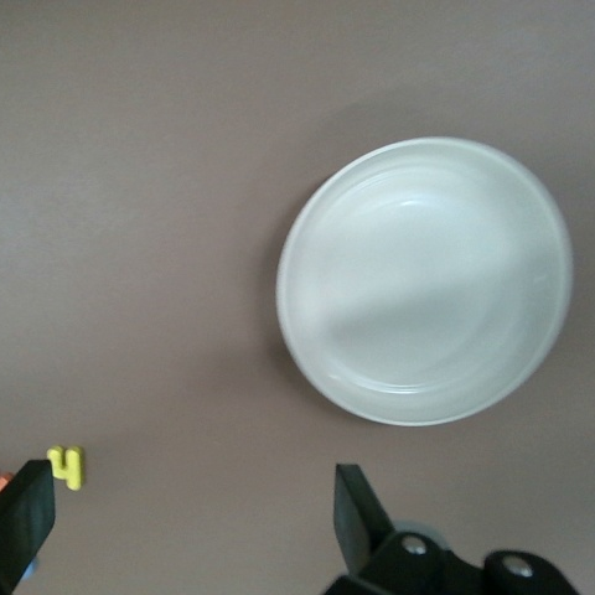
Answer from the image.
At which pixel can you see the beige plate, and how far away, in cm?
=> <425, 279>, 34 cm
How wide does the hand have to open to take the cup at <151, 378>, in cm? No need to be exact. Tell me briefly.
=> I'd need a view that shows the cup, and this one doesn't.
